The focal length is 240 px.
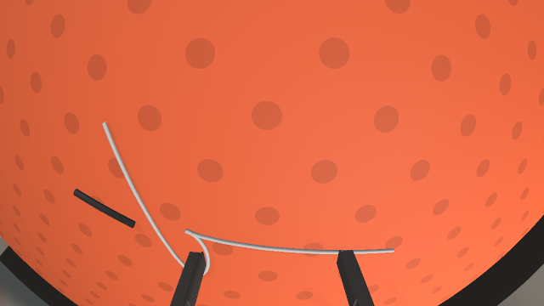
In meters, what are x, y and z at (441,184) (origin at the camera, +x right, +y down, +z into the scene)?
(0.147, 0.027, 0.175)

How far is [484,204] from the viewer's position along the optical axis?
7.41 inches

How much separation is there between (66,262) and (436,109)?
46.8cm

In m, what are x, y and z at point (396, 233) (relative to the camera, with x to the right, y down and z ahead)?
(0.116, 0.075, 0.198)

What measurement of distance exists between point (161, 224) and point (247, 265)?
0.088m

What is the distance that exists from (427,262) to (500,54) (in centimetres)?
22.8

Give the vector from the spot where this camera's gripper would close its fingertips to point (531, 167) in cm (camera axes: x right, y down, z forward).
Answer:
(30.6, -4.2, 4.5)

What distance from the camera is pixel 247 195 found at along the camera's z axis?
17.8cm

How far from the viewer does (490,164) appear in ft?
0.549

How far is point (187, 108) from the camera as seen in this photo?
0.150 metres

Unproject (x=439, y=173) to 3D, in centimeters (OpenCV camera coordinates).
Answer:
(14.1, 1.7, 17.1)

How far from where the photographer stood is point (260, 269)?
0.710ft

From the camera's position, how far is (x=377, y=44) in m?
0.131

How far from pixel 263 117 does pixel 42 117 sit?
202 millimetres

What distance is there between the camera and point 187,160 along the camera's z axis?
0.544 ft

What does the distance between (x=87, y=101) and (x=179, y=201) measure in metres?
0.109

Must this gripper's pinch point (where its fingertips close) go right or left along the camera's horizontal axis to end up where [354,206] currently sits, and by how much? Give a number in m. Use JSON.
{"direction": "right", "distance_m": 0.066}

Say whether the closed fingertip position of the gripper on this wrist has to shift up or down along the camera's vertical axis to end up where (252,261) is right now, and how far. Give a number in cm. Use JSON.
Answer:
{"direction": "down", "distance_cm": 4.3}

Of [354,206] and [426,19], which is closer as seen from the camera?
[426,19]

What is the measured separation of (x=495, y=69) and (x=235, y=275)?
0.995 feet

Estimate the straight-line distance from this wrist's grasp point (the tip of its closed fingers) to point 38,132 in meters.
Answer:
0.235

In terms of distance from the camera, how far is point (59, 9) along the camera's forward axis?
4.41 inches

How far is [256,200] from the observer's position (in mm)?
180

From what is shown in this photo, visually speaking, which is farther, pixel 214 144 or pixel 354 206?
pixel 354 206
